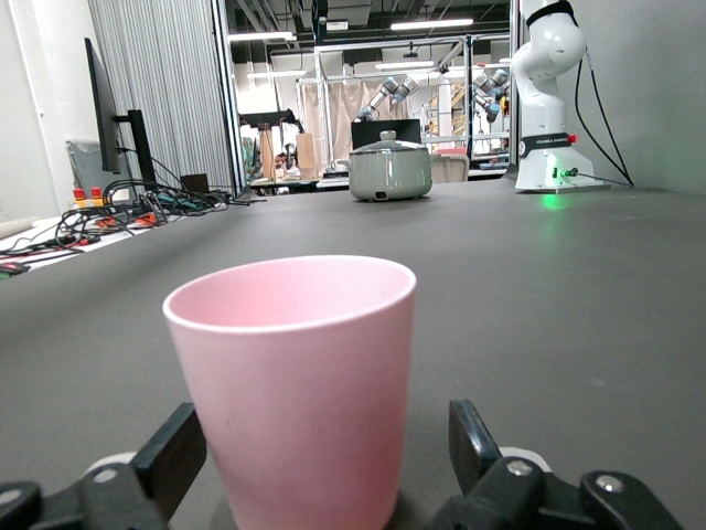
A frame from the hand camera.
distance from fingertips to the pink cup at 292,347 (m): 0.084
